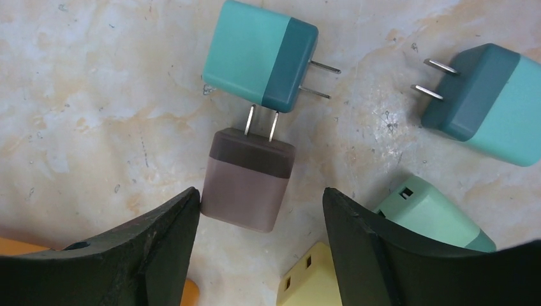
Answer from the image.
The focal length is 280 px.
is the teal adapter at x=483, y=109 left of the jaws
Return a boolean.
false
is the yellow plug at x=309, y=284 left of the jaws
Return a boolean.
false
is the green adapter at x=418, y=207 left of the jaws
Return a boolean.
false
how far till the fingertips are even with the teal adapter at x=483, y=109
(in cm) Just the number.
0.8
